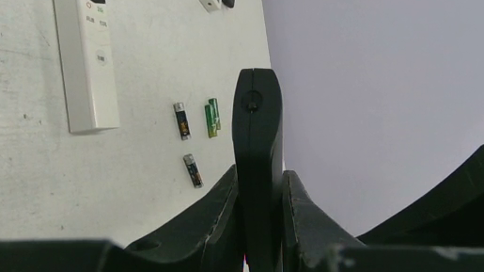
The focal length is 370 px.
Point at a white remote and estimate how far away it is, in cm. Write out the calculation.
Pixel: (85, 25)
Edges: (57, 31), (108, 25)
Size in the image = √((108 − 57)² + (31 − 25)²) = 51 px
Actual size ≈ 3.6 cm
Distance from the camera = focal length × actual size / size in the image = 370 × 3.6 / 51 = 26.1 cm
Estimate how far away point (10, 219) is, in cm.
22.1
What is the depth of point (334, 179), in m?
0.813
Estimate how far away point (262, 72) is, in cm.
10.7
